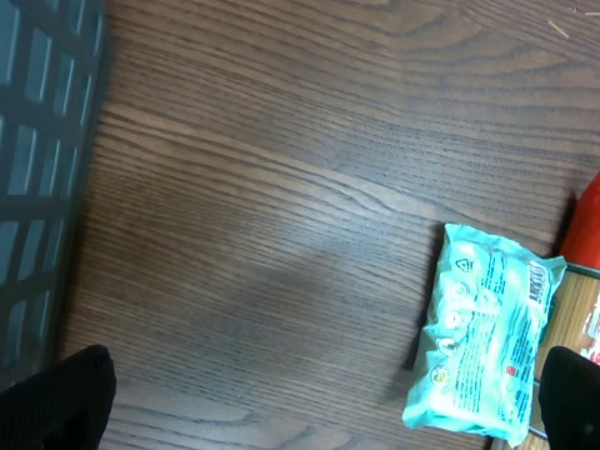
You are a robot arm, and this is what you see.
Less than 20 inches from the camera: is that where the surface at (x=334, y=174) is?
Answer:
yes
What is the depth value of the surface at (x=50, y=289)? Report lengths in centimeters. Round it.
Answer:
24 centimeters
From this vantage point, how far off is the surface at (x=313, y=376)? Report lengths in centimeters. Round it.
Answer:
26 centimeters
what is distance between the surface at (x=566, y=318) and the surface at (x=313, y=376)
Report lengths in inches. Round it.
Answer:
7 inches
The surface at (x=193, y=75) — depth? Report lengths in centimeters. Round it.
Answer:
26 centimeters
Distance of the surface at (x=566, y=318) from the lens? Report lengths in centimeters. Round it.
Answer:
25 centimeters
